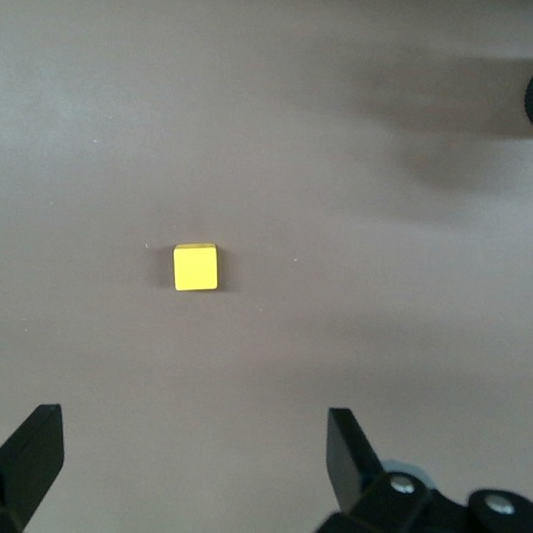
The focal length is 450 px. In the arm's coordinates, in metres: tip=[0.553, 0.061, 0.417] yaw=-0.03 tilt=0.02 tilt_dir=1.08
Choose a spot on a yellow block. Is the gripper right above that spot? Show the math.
Yellow block: pixel (196, 267)
Going straight down, the gripper lands at: (214, 273)
Gap right in the picture: about -0.022 m
Gap up in the picture: about 0.007 m
Picture right, in the arm's axes = (cos(yaw), sin(yaw)) = (cos(-0.03), sin(-0.03)) = (1.000, -0.030)
Picture up, in the arm's axes = (-sin(yaw), cos(yaw)) = (0.030, 1.000)
Move = gap right * picture right + gap up * picture up = -0.022 * (1.000, -0.030) + 0.007 * (0.030, 1.000) = (-0.022, 0.008) m
Goal = tip + move = (0.553, 0.061) + (-0.022, 0.008) = (0.531, 0.069) m
Distance to move = sqrt((-0.022)^2 + 0.008^2) = 0.023 m
Lined up (within 0.02 m)? 0.023 >= 0.02, so no
